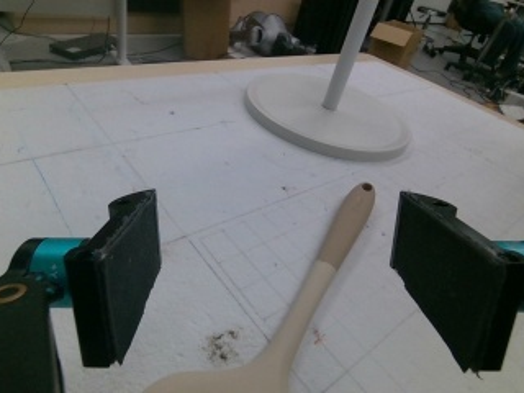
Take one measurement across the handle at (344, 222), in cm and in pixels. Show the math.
Actual span ≈ 2.1 cm
Endpoints: (334, 217), (361, 230)
Span in pixels = √((361 - 334)² + (230 - 217)²) = 30 px
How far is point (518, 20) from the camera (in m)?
3.214
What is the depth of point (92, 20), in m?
2.285
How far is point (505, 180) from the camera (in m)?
0.401
